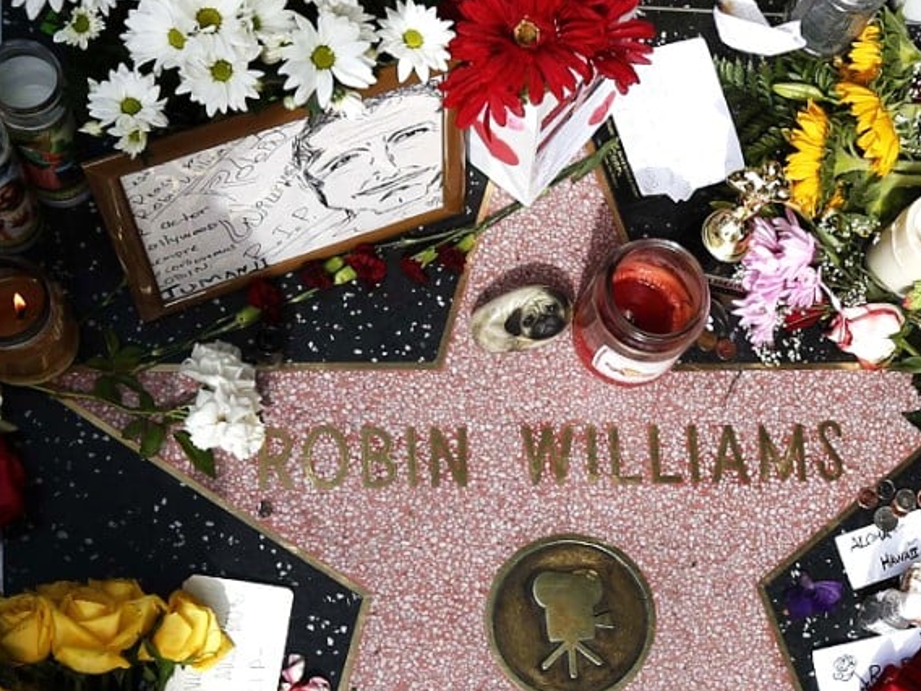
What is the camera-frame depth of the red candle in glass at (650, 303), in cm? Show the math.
Edge pixels: (643, 238), (642, 384)
Real span parallel to the image plane: about 13.8 cm
Span in the image = sqrt((643 - 642)^2 + (384 - 238)^2) = 146 px
Focal length: about 1240 px
Distance = focal length * real span / span in the image = 1240 * 13.8 / 146 = 117.2 cm
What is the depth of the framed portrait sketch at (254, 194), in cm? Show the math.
Edge pixels: (112, 244), (455, 124)
Real span parallel to the image plane: about 31.7 cm
Span in the image = sqrt((455 - 112)^2 + (244 - 124)^2) = 363 px
Distance = focal length * real span / span in the image = 1240 * 31.7 / 363 = 108.3 cm
